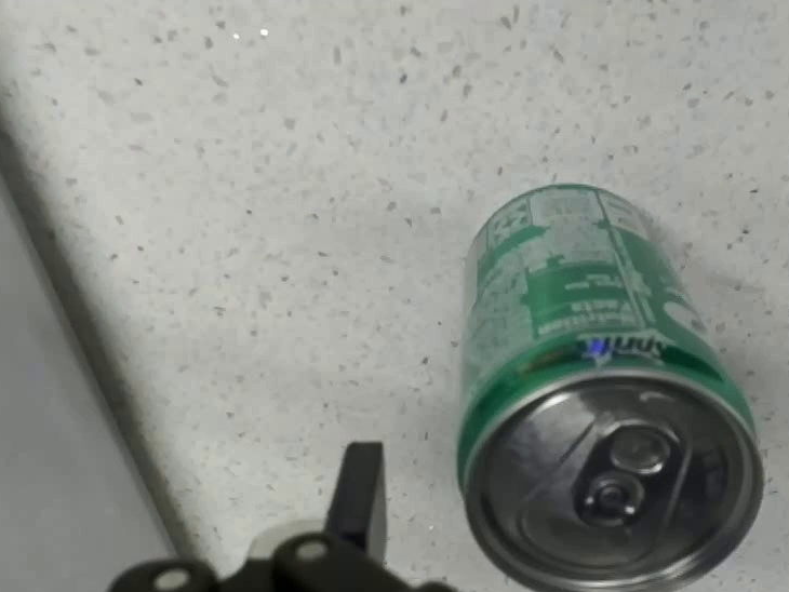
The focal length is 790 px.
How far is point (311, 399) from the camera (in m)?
0.256
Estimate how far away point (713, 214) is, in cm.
22.2
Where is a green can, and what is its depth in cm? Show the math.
Location: (607, 452)
Opposite edges: (461, 422), (719, 364)
Apparent span = √((719 - 461)² + (422 - 364)²) = 264 px
True span ≈ 4.7 cm
Distance = focal length · true span / apparent span = 790 · 4.7 / 264 = 14.1 cm
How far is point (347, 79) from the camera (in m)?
0.206
